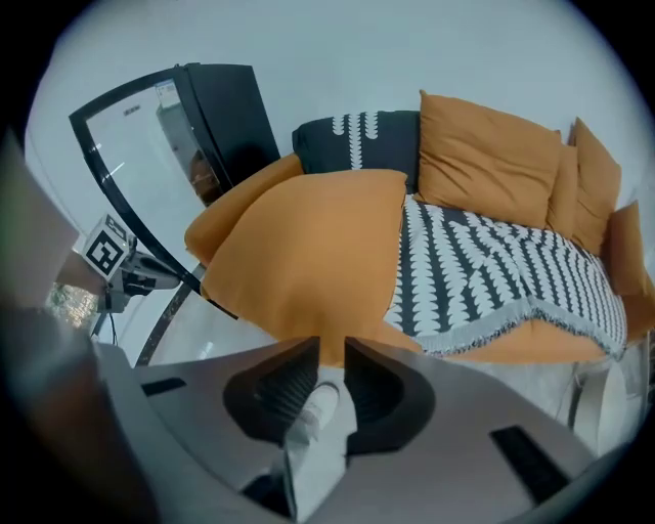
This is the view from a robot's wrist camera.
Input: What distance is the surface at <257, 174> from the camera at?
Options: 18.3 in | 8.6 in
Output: 18.3 in
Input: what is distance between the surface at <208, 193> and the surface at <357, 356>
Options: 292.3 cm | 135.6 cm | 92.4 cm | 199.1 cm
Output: 92.4 cm
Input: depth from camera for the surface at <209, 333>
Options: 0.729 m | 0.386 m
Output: 0.729 m
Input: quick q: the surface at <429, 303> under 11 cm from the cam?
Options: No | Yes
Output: No
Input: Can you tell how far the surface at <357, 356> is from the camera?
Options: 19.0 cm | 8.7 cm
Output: 8.7 cm
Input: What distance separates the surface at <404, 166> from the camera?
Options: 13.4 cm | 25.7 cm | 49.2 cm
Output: 49.2 cm
